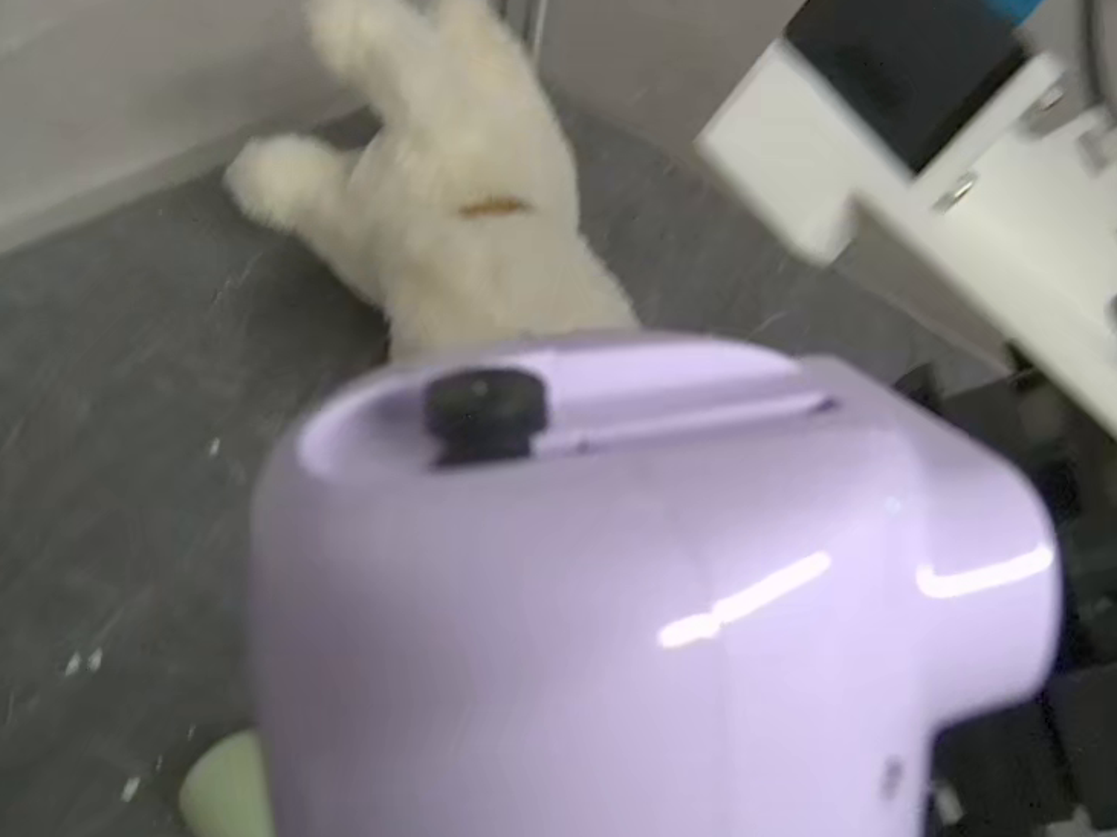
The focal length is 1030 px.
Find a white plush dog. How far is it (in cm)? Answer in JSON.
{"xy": [436, 219], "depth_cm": 45.1}
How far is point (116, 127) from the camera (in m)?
0.562
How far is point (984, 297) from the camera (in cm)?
15.2
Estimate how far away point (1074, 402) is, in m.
0.163
